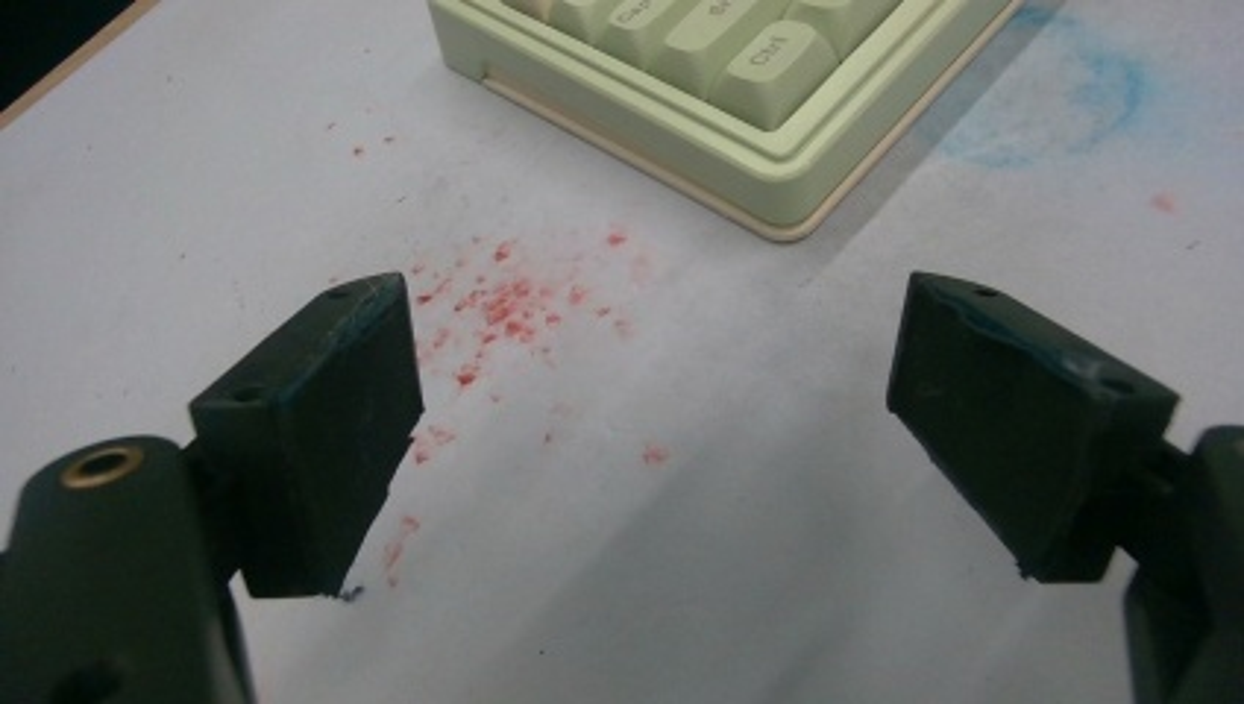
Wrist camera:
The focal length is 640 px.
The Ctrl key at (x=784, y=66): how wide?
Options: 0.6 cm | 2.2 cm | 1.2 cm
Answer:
2.2 cm
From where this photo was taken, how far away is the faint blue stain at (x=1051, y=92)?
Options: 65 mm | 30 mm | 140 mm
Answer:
140 mm
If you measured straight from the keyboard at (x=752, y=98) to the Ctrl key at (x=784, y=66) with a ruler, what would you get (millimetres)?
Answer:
9 mm.
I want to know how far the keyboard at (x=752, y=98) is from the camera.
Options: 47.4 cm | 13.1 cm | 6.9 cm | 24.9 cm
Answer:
13.1 cm
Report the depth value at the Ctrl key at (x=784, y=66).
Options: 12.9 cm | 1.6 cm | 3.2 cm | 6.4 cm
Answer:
12.9 cm
